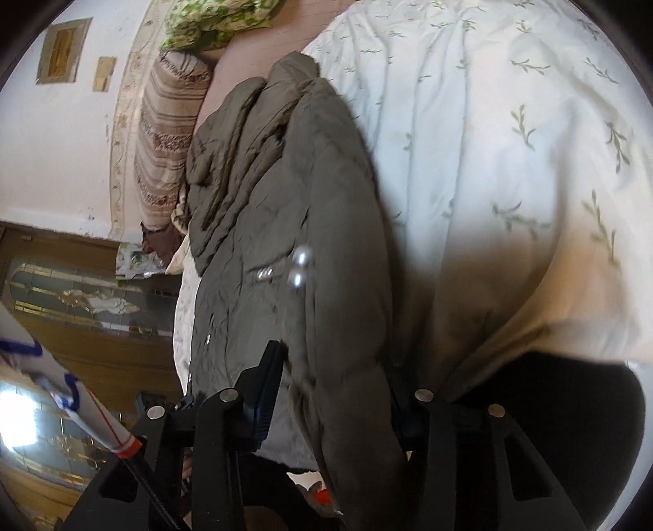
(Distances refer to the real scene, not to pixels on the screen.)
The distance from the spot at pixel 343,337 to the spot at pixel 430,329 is 4 cm.
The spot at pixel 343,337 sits 10 cm from the camera.
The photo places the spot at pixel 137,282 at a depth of 122 cm.
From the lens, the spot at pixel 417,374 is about 11 cm away.
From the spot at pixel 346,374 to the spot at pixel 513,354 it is 7 cm.
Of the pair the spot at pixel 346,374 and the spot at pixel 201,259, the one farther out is the spot at pixel 201,259.
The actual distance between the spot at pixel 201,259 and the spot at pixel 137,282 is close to 111 cm.
